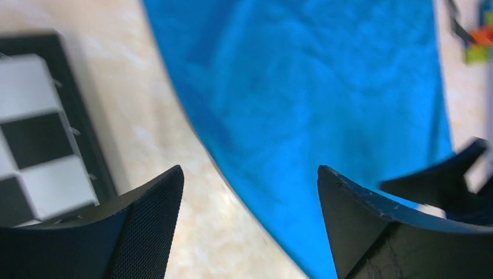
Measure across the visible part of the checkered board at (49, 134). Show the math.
Actual span ≈ 10.3 cm
Edge pixels: (49, 71), (49, 218)
Span in the image = 218 − 71 = 147 px
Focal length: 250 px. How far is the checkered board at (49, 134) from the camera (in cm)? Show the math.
Depth = focal length × actual span ÷ span in the image = 250 × 10.3 ÷ 147 = 17.5 cm
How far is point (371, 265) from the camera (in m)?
0.083
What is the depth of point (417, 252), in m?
0.059
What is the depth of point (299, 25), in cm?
29.7
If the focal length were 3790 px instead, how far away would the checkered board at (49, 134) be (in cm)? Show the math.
Depth = focal length × actual span ÷ span in the image = 3790 × 10.3 ÷ 147 = 265.6 cm
